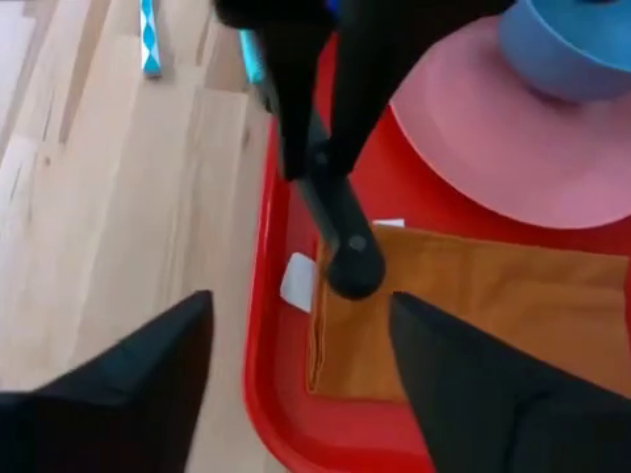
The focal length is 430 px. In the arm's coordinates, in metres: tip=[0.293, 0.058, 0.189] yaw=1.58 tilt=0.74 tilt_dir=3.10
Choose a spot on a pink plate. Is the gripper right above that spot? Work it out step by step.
Pink plate: at (563, 164)
Spot straight below the gripper: (274, 377)
Gap right in the image ≈ 0.242 m
Gap up in the image ≈ 0.170 m
Image right, in the arm's axes = (cos(yaw), sin(yaw)) = (cos(1.58), sin(1.58)) = (-0.009, 1.000)
Image up, in the arm's axes = (-sin(yaw), cos(yaw)) = (-1.000, -0.009)
Move = gap right × image right + gap up × image up = 0.242 × (-0.009, 1.000) + 0.170 × (-1.000, -0.009) = (-0.172, 0.240) m
New position = tip + move = (0.293, 0.058) + (-0.172, 0.240) = (0.121, 0.298) m
Length of the move = √((-0.172)² + 0.240²) = 0.295 m
Lined up (within 0.02 m)? 0.295 ≥ 0.02, so no
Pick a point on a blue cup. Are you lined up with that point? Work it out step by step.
Blue cup: at (615, 40)
Spot straight below the gripper: (274, 377)
Gap right in the image ≈ 0.298 m
Gap up in the image ≈ 0.278 m
Image right, in the arm's axes = (cos(yaw), sin(yaw)) = (cos(1.58), sin(1.58)) = (-0.009, 1.000)
Image up, in the arm's axes = (-sin(yaw), cos(yaw)) = (-1.000, -0.009)
Move = gap right × image right + gap up × image up = 0.298 × (-0.009, 1.000) + 0.278 × (-1.000, -0.009) = (-0.281, 0.295) m
New position = tip + move = (0.293, 0.058) + (-0.281, 0.295) = (0.012, 0.353) m
Length of the move = √((-0.281)² + 0.295²) = 0.407 m
Lined up (within 0.02 m)? 0.407 ≥ 0.02, so no
